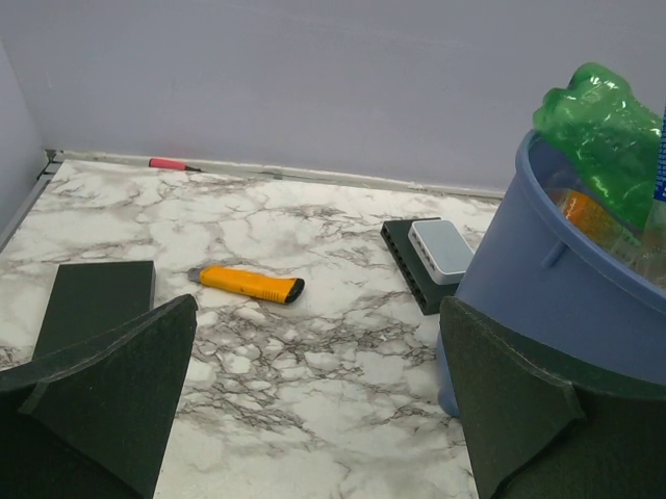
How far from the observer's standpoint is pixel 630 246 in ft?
0.903

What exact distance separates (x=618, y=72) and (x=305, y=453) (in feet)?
2.401

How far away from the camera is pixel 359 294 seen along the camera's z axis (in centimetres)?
54.0

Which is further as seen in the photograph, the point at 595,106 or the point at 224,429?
the point at 224,429

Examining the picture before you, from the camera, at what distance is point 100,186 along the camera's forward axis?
59.6 centimetres

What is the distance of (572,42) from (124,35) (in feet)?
2.131

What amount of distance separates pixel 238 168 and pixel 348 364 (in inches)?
15.72

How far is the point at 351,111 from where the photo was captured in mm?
662

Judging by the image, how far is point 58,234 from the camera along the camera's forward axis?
1.700ft

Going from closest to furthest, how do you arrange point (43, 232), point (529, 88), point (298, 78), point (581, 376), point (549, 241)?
1. point (581, 376)
2. point (549, 241)
3. point (43, 232)
4. point (298, 78)
5. point (529, 88)

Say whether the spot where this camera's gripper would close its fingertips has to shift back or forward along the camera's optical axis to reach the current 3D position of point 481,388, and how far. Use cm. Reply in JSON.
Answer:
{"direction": "back", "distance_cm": 4.1}

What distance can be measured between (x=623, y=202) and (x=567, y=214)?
0.034 meters

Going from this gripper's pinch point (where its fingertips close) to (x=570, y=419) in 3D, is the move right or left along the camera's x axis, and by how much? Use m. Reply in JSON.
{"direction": "right", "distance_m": 0.045}

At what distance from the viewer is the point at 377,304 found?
1.751 ft

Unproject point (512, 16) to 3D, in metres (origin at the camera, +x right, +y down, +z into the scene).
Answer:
(0.252, -0.341, 0.576)

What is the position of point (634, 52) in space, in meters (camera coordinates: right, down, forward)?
(0.462, -0.314, 0.627)

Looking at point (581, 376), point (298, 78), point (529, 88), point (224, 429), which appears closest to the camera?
point (581, 376)

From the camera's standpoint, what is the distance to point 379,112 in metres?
0.666

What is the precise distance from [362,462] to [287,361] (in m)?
0.130

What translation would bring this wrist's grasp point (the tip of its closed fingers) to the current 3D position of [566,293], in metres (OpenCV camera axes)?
(0.155, 0.006, 0.111)

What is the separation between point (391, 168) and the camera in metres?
0.746

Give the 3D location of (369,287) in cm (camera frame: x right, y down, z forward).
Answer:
(4.5, 4.4, 55.1)

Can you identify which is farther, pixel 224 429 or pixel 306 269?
pixel 306 269

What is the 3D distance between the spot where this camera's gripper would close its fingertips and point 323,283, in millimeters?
394

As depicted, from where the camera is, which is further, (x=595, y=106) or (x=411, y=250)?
(x=411, y=250)

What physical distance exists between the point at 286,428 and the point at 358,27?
52.8 cm

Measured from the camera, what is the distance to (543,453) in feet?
0.248
